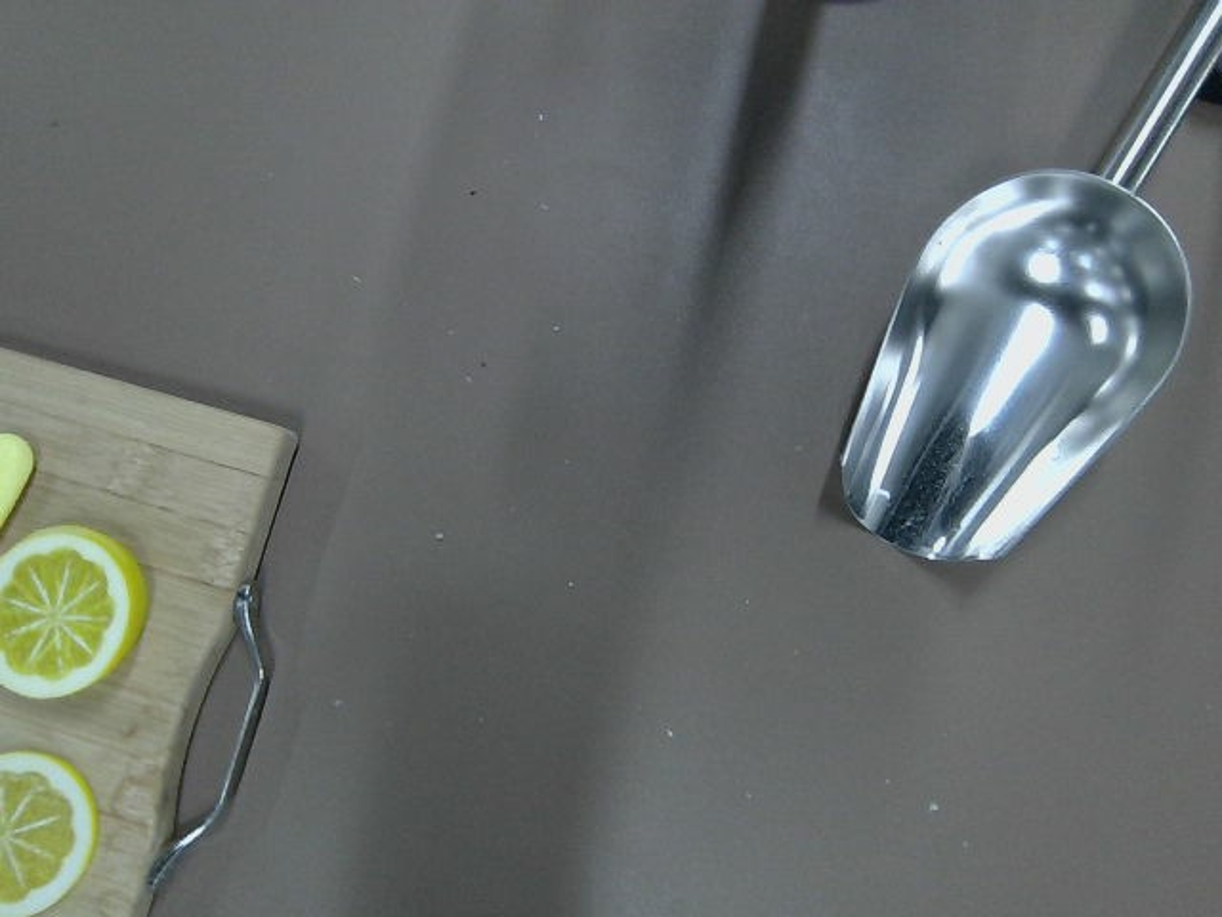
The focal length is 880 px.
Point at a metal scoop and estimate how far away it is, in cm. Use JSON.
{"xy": [1014, 373], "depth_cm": 32.7}
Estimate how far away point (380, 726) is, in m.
0.343
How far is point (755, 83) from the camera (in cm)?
37.4
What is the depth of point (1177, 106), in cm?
31.3
